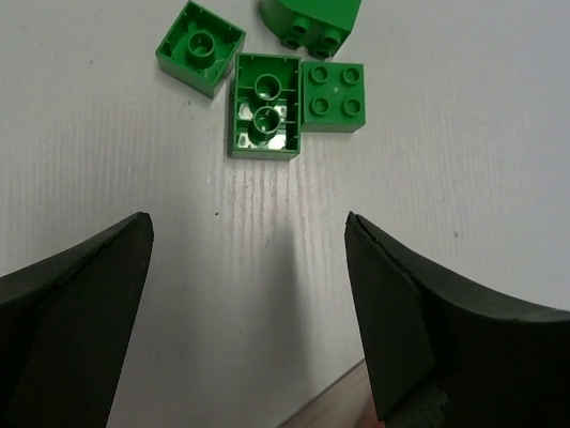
Moving straight along its axis, the tool tip reaches the level of the small green brick located at column 197, row 50 after 9.8 centimetres.
The TCP must translate sideways to align with the small green brick located at column 197, row 50, by 2.8 centimetres to the left.
